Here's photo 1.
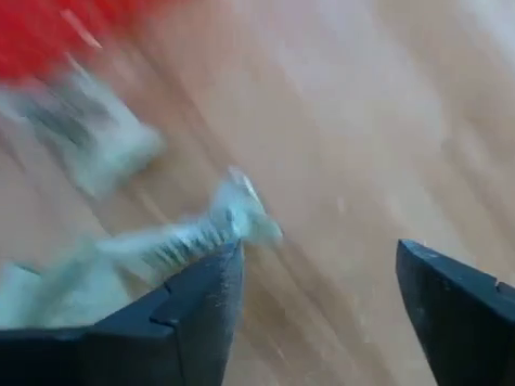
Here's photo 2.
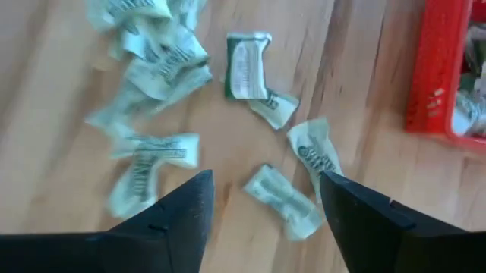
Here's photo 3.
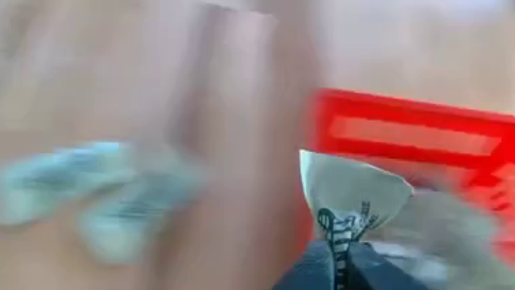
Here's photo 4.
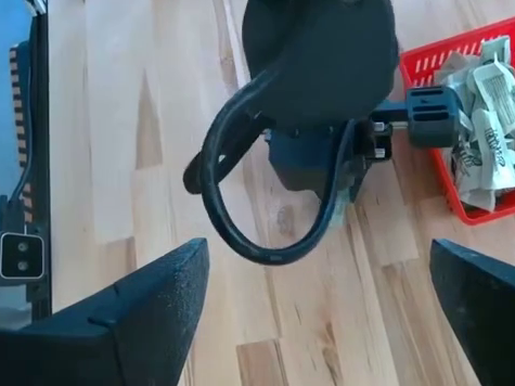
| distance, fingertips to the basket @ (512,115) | 241mm |
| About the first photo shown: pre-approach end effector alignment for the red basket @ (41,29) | left by 108mm; up by 68mm |
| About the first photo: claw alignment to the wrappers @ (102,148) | left by 82mm; up by 25mm |
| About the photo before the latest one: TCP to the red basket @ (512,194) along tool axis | 103mm |
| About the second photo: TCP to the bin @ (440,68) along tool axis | 72mm |
